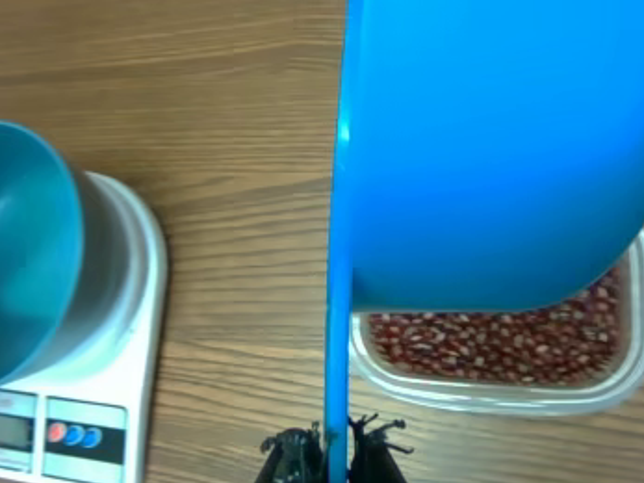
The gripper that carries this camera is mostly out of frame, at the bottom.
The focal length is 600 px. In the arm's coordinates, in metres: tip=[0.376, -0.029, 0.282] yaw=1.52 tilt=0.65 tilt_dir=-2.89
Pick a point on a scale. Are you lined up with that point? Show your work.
Scale: pixel (49, 431)
Spot straight below the gripper: (447, 392)
Offset right in the picture ~ -0.278 m
Offset up in the picture ~ -0.036 m
Picture right, in the arm's axes = (cos(yaw), sin(yaw)) = (cos(1.52), sin(1.52)) = (0.051, 0.999)
Picture up, in the arm's axes = (-sin(yaw), cos(yaw)) = (-0.999, 0.051)
Move = offset right * picture right + offset up * picture up = -0.278 * (0.051, 0.999) + (-0.036) * (-0.999, 0.051) = (0.022, -0.280) m
Goal = tip + move = (0.376, -0.029) + (0.022, -0.280) = (0.398, -0.309) m
Length of the move = sqrt(0.022**2 + (-0.280)**2) = 0.281 m
Lined up (within 0.02 m)? 0.281 >= 0.02, so no
